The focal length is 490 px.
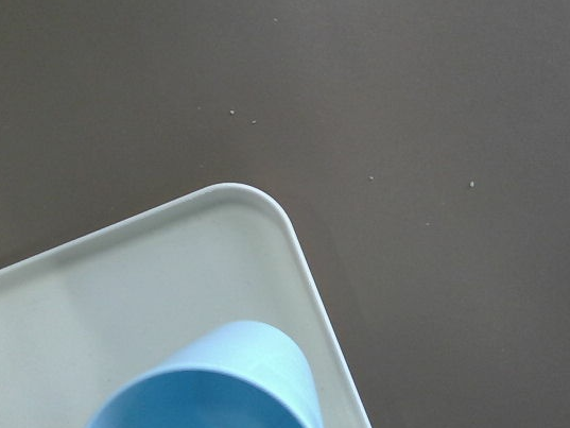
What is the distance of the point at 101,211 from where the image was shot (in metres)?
0.271

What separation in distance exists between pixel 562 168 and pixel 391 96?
0.314 ft

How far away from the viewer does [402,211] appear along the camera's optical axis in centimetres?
26.1

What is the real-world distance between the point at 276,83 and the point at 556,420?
0.231 m

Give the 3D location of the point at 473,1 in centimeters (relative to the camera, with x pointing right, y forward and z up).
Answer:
(9.9, 25.4, 11.1)

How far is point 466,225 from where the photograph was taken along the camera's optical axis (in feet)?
0.850

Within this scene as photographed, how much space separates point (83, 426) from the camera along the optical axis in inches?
10.84

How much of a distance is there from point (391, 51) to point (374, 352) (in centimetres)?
16.0

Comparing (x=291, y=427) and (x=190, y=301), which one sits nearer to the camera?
(x=291, y=427)

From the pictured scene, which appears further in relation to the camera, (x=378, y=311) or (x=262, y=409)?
(x=378, y=311)

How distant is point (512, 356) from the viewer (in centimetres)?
26.0

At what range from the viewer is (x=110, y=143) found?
269mm

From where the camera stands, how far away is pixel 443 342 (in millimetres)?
262

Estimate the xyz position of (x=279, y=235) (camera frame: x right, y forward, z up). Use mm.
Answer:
(-3, 263, -11)

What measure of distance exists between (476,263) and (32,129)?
9.94 inches

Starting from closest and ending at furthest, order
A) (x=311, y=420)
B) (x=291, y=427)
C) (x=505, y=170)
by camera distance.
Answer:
(x=311, y=420)
(x=291, y=427)
(x=505, y=170)

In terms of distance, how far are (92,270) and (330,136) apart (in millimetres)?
149

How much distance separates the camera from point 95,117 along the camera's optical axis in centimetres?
26.9

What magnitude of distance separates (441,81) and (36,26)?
8.77 inches

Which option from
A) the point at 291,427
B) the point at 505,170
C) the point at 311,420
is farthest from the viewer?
the point at 505,170

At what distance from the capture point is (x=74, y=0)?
0.267m

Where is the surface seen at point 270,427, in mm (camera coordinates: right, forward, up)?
(-6, 216, -93)
